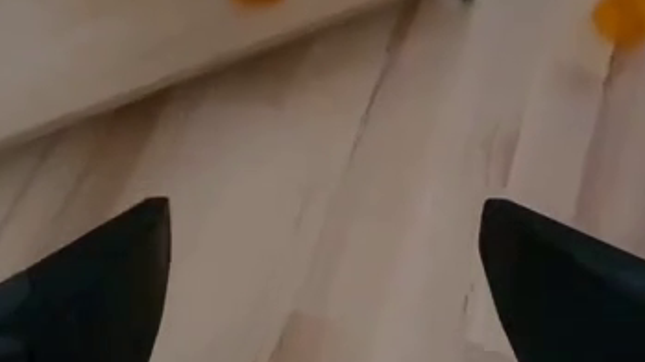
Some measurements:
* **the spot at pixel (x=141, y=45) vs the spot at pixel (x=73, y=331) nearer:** spot at pixel (x=73, y=331)
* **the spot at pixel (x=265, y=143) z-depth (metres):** 0.349
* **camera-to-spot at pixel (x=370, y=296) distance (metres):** 0.333
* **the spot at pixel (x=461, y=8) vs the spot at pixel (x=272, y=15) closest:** spot at pixel (x=272, y=15)
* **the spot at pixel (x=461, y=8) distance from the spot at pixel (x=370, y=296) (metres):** 0.200
